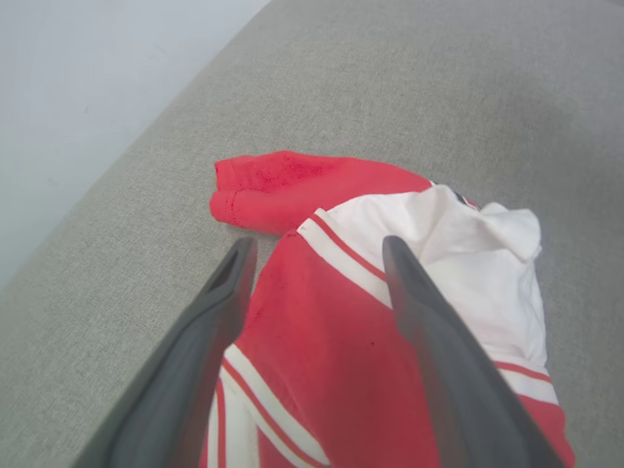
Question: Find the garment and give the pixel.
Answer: 320,325

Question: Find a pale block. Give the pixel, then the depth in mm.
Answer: Not in this picture.

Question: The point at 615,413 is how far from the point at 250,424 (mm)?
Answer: 194 mm.

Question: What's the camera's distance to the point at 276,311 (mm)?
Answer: 147 mm.

